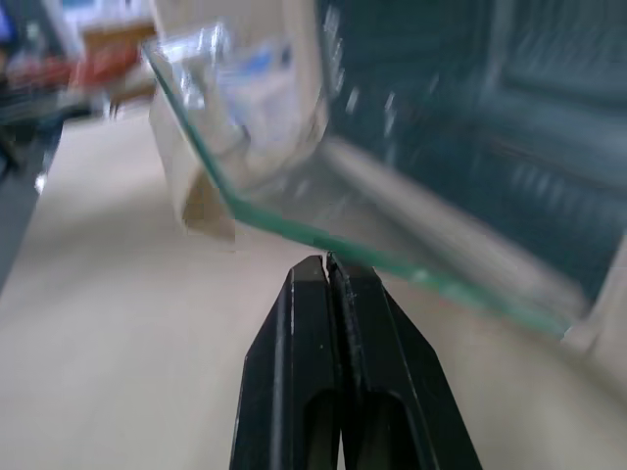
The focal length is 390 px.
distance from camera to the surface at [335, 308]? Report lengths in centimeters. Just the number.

7.3

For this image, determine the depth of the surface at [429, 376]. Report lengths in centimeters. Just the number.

6.0

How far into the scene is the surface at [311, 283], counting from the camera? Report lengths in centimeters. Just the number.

7.3

